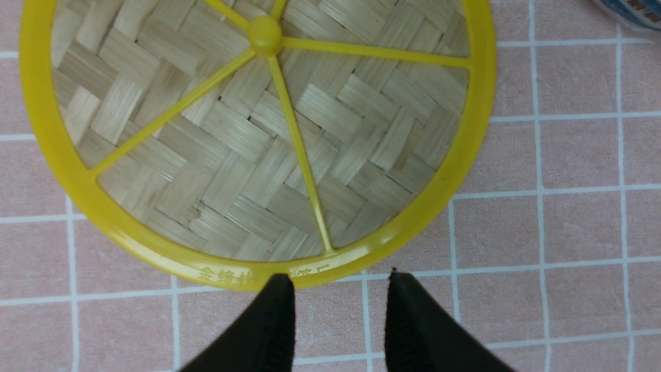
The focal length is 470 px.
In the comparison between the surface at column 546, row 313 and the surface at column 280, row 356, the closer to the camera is the surface at column 280, row 356.
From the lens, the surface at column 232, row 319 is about 232mm away.
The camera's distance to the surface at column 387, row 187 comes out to 213mm.
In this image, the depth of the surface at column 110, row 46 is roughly 202mm.
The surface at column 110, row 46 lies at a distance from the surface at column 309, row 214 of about 112mm.
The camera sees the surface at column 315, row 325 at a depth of 235mm.
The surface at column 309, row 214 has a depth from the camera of 209mm.
